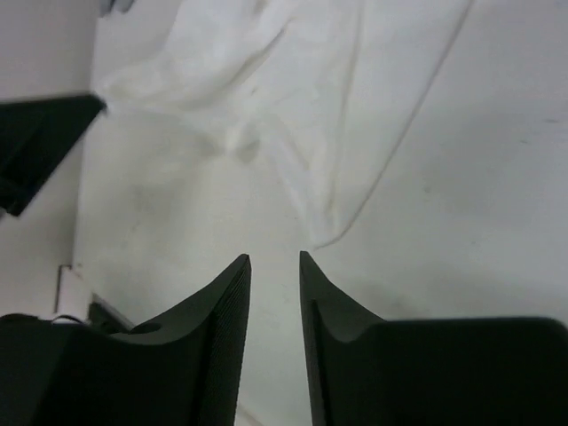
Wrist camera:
Relative to the camera, point (214, 333) sits at a depth of 7.7 cm.
The depth of point (250, 91) is 28.6 cm.
Point (463, 114) and point (385, 325) are 16.4 cm apart.
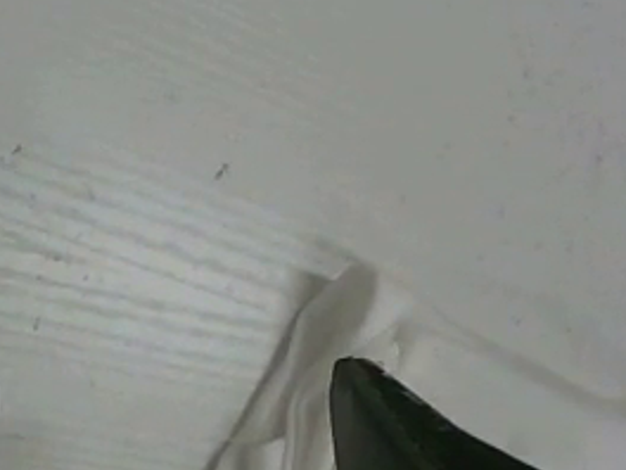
Relative to the camera, point (136, 248) sits at a depth of 22.7 cm.
The depth of point (214, 226) is 24.1 cm.
Point (228, 67) and point (214, 226) are 4.3 cm apart.
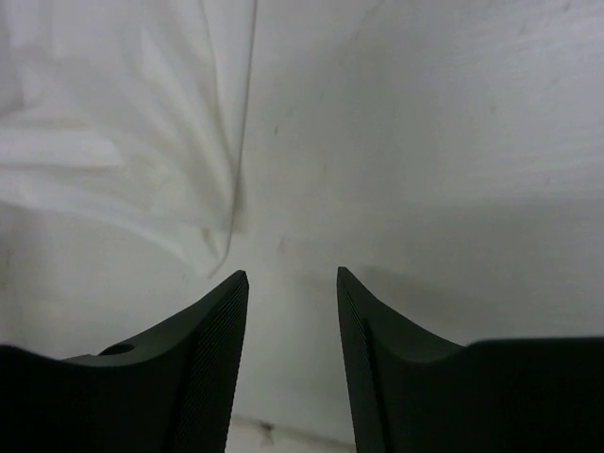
Relative to the camera, point (77, 170) sits at a depth of 28.0 cm.
The depth of point (209, 141) is 20.8 cm.
Point (417, 266) and point (77, 170) are 25.8 cm apart.
